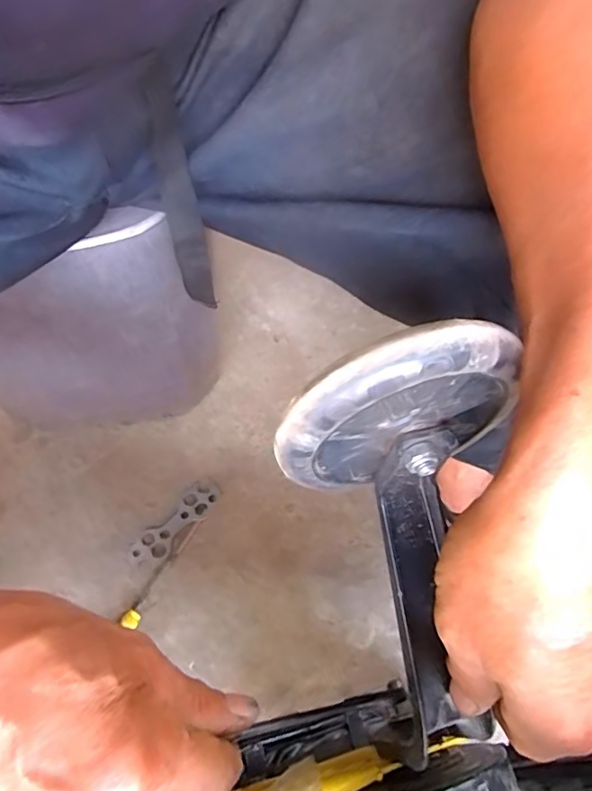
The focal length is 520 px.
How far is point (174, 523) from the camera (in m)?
0.616
